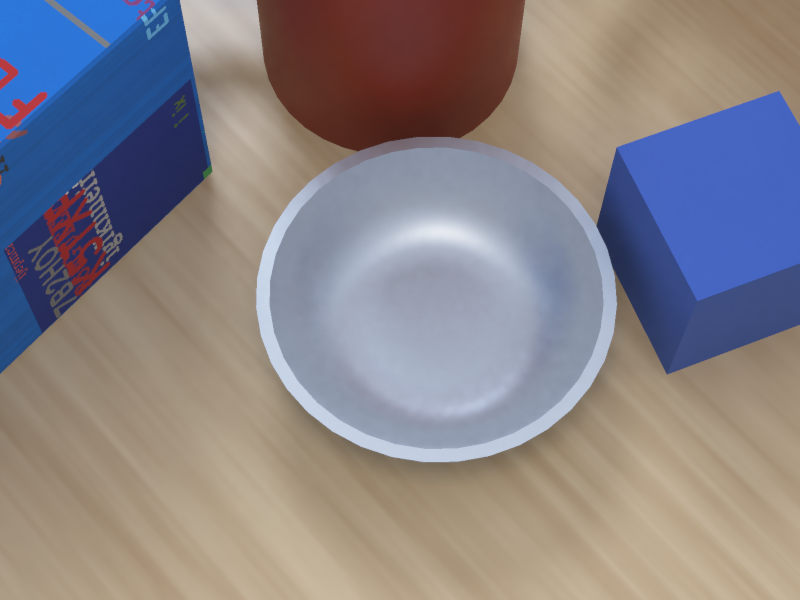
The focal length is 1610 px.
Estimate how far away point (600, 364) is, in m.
0.359
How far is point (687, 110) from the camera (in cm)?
41.4
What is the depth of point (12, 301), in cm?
36.2
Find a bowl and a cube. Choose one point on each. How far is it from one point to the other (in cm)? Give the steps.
Bowl: at (436, 299), depth ~ 38.6 cm
Cube: at (709, 230), depth ~ 35.2 cm
Gap across the image ~ 6.1 cm
Depth gap = 38.6 - 35.2 = 3.4 cm
Straight-line distance = sqrt(gap across the image**2 + depth gap**2) = sqrt(6.1**2 + 3.4**2) = 7.0 cm
